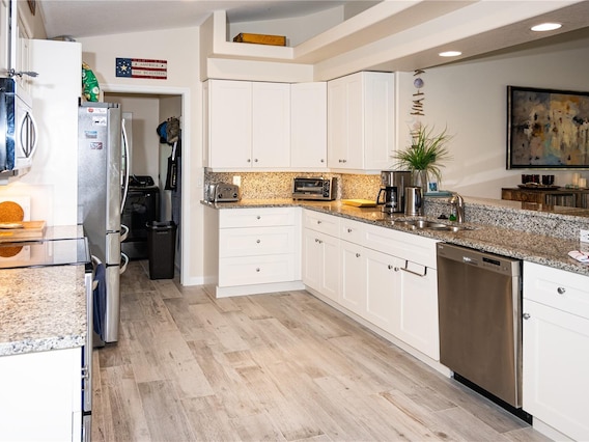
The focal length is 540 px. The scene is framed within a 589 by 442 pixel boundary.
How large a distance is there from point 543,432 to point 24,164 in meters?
2.72

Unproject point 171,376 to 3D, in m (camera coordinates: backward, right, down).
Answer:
(-3.34, -0.76, 0.96)

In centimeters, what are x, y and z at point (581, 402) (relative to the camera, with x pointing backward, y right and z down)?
(-242, 126, 79)

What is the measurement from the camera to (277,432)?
8.77ft

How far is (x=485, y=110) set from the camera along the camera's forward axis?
548 cm

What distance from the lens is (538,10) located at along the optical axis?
2.93m

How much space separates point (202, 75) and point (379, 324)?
3.13 m

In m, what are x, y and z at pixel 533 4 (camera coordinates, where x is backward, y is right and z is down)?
(-2.96, 1.28, -1.16)

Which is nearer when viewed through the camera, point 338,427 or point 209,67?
point 338,427

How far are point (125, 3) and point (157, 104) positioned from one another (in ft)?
12.0

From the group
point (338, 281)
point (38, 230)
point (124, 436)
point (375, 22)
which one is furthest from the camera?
point (338, 281)

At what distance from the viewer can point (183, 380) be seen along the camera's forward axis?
3.28m

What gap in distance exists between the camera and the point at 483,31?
3.32 metres

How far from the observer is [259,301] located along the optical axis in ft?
16.8

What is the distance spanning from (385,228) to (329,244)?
3.41ft

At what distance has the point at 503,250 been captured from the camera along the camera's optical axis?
9.16 ft

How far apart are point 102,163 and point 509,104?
4.08 metres

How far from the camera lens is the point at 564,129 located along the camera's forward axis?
247 inches

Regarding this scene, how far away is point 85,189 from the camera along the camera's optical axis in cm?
373

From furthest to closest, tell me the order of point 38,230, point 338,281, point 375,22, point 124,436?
point 338,281 > point 375,22 > point 38,230 > point 124,436

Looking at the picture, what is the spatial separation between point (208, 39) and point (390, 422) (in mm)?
3905

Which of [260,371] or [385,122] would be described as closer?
[260,371]

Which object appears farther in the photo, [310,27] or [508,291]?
[310,27]
